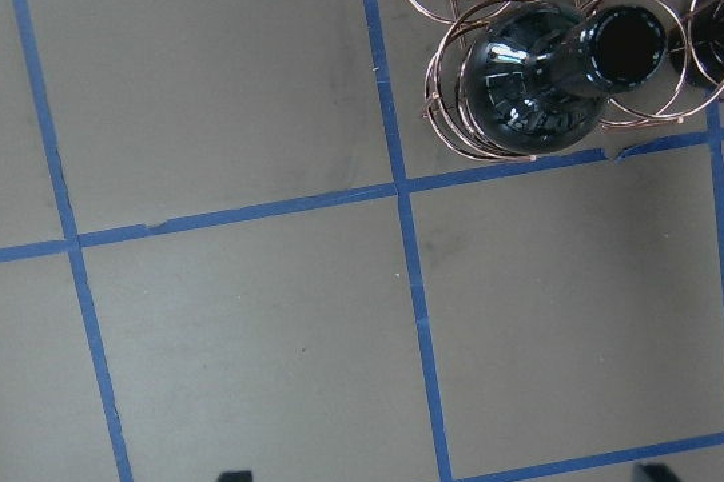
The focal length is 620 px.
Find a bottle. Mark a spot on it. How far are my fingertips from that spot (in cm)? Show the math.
Where the fingertips would meet: at (439, 480), depth ~ 16.0 cm
Bottle: at (543, 71), depth ~ 26.3 cm
Ahead = object depth - fingertip depth = 26.3 - 16.0 = 10.3 cm
Right of the fingertips ~ 5.1 cm
Down from the fingertips ~ -13.6 cm
Total distance = sqrt(ahead**2 + right**2 + down**2) = sqrt(10.3**2 + 5.1**2 + (-13.6)**2) = 17.8 cm
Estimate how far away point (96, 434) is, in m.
0.472
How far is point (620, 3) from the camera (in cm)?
44.3
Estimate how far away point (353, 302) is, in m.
0.466
